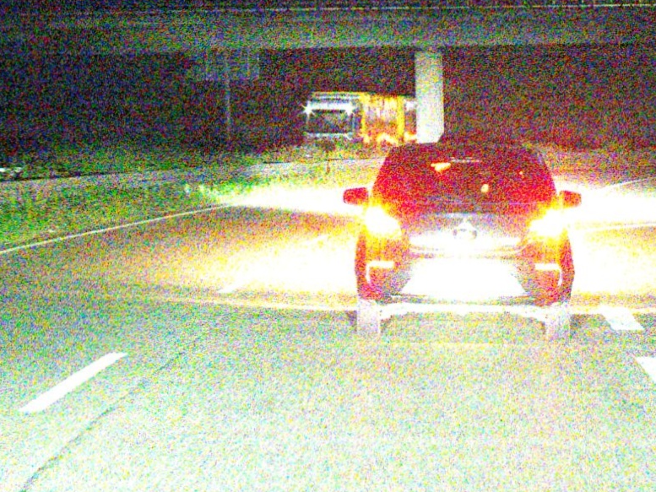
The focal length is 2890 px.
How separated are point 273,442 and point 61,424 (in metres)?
1.36

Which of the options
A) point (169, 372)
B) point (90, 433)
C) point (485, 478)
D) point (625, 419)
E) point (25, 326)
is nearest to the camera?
point (485, 478)

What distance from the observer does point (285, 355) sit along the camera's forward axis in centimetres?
1990

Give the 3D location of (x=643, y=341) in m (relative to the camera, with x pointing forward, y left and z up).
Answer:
(21.81, -2.39, -0.72)

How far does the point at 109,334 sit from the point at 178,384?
4.23 metres

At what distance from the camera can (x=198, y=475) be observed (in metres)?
13.0

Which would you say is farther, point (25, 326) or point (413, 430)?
point (25, 326)

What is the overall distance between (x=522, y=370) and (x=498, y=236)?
1.73 m

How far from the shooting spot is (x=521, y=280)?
20179mm

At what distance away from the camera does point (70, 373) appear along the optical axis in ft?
59.1

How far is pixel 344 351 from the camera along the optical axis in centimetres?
2025

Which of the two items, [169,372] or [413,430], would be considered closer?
[413,430]

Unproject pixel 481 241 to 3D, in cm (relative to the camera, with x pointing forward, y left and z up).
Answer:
(2022, -108, 3)

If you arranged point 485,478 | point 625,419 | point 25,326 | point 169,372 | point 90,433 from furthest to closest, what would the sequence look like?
point 25,326, point 169,372, point 625,419, point 90,433, point 485,478

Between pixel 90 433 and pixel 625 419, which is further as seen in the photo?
pixel 625 419

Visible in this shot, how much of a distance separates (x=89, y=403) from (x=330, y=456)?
2.89 metres

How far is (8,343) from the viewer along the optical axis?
20409 mm

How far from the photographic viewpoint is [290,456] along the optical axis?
45.1 ft

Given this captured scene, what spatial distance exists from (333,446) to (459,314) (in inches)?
242

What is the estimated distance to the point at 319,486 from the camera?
1268cm

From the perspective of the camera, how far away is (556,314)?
20.2 meters

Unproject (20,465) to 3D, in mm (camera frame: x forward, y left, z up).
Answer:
(13211, 1392, -989)

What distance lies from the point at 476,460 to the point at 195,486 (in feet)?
5.34
